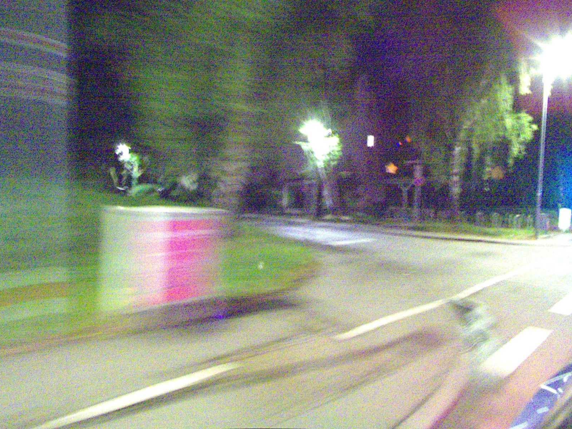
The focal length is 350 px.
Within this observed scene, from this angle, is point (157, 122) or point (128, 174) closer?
point (157, 122)

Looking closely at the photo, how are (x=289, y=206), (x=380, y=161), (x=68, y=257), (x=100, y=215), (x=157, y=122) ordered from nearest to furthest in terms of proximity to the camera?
(x=68, y=257) → (x=157, y=122) → (x=100, y=215) → (x=289, y=206) → (x=380, y=161)

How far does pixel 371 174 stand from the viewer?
36.7 m

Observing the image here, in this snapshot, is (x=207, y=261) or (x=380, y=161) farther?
(x=380, y=161)

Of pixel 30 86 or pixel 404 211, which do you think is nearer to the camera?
pixel 30 86

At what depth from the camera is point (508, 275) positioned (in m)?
8.15

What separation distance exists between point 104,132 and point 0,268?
23.8ft

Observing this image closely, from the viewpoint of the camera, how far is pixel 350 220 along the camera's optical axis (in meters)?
22.5

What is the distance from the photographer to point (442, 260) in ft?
32.3

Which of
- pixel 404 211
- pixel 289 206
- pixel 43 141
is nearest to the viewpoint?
pixel 43 141

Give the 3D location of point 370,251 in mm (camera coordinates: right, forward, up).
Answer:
(2535, 10905, -1078)

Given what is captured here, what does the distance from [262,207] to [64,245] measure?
92.5ft

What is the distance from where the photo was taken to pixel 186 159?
6018 mm

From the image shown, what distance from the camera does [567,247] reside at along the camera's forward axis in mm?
13874

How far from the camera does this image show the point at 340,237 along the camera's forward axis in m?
14.2

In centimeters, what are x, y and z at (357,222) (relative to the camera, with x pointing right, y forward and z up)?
(431, 2171, -45)

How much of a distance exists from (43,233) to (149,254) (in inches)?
129

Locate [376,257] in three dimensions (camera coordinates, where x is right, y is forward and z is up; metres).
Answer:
(2.32, 9.30, -1.06)

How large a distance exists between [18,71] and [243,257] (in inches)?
187

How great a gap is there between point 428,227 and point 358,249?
10921 mm

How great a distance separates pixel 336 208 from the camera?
25.8m

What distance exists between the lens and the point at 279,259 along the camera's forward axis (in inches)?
257

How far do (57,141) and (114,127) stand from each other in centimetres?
235
